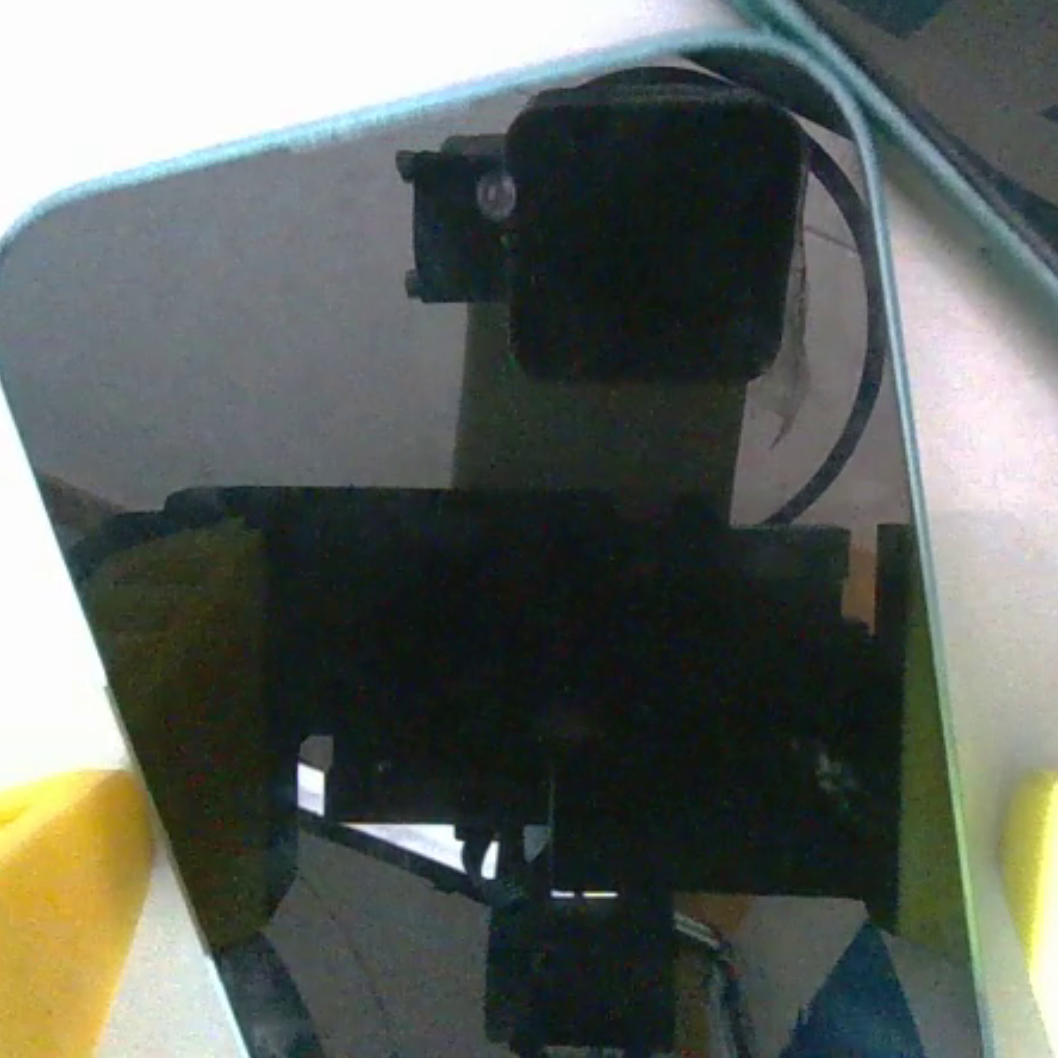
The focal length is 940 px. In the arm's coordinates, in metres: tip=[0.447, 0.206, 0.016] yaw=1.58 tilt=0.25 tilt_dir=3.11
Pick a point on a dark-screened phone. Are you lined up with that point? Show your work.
Dark-screened phone: pixel (523, 561)
Going straight down, the gripper lands at: (575, 820)
Error right in the image ≈ -0.006 m
Error up in the image ≈ 0.028 m
Image right, in the arm's axes = (cos(yaw), sin(yaw)) = (cos(1.58), sin(1.58)) = (-0.009, 1.000)
Image up, in the arm's axes = (-sin(yaw), cos(yaw)) = (-1.000, -0.009)
Move = error right × image right + error up × image up = -0.006 × (-0.009, 1.000) + 0.028 × (-1.000, -0.009) = (-0.028, -0.006) m
Target = tip + move = (0.447, 0.206) + (-0.028, -0.006) = (0.419, 0.200) m
Distance to move = √((-0.028)² + (-0.006)²) = 0.029 m
Lined up (within 0.02 m)? 0.029 ≥ 0.02, so no
